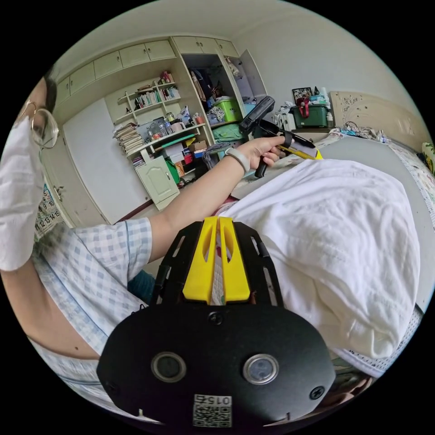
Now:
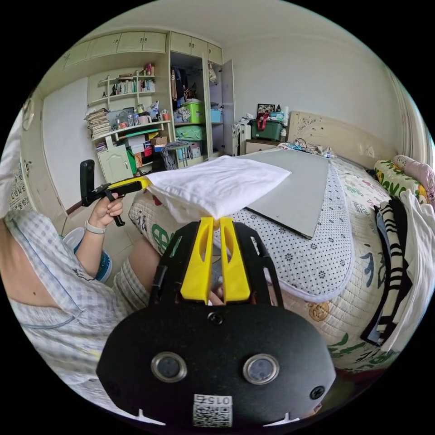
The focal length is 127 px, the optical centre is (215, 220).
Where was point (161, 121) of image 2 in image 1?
[196, 125]
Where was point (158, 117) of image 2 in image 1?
[191, 121]
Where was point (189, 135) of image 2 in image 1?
[228, 135]
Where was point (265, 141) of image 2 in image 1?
[313, 129]
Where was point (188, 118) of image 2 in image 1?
[223, 117]
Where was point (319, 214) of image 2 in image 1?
out of view
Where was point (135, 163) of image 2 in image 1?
[177, 173]
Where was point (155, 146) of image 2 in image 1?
[194, 152]
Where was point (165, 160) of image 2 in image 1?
[208, 165]
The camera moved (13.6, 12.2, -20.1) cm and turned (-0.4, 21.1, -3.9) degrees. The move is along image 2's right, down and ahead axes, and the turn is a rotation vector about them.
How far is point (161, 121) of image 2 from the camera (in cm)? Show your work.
Same point in image 1: (196, 125)
Lens distortion: too large to triangulate
Estimated depth: about 188.7 cm
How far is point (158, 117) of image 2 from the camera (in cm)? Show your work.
Same point in image 1: (191, 121)
Lens distortion: too large to triangulate
Estimated depth: about 192.0 cm
